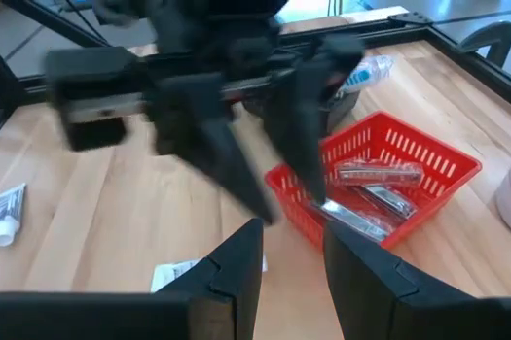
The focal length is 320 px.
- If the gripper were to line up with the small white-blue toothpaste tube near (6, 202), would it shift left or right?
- Left
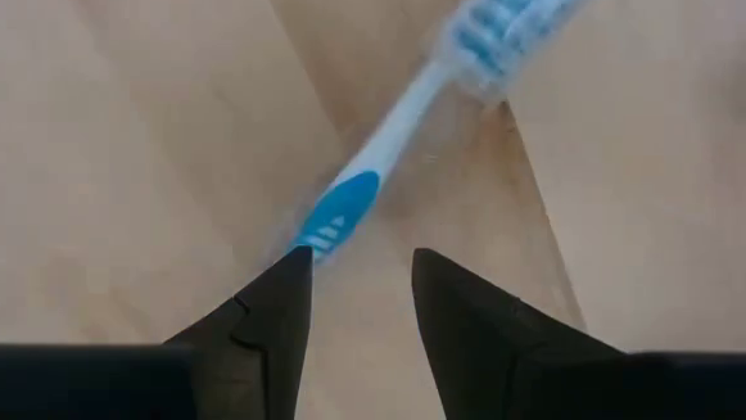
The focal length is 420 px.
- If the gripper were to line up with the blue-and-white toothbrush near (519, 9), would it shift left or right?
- Right
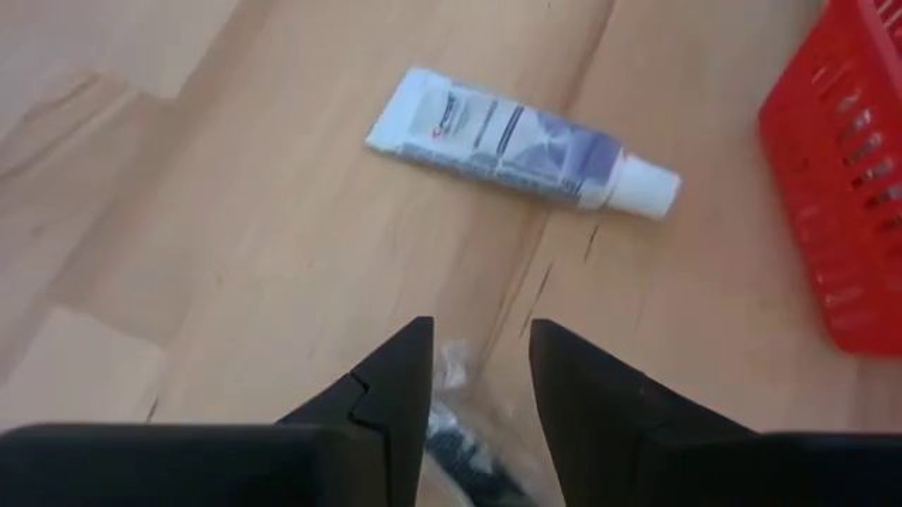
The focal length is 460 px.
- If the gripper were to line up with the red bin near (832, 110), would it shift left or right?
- Right
